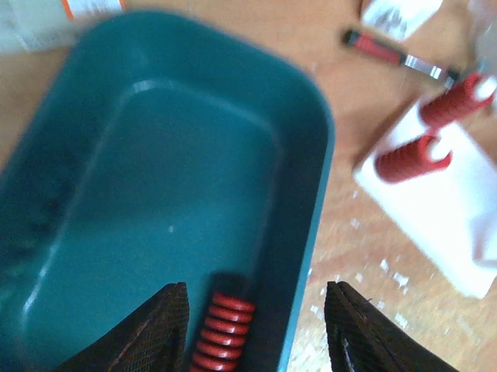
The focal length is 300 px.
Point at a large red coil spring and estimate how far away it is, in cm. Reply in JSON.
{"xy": [456, 104], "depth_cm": 25.2}
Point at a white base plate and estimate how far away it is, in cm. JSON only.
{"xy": [443, 208], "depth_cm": 27.2}
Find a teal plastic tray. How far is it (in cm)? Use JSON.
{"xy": [169, 162], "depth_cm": 22.7}
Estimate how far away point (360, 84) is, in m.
0.30
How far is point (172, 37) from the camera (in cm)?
19.6
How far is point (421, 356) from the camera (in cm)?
5.2
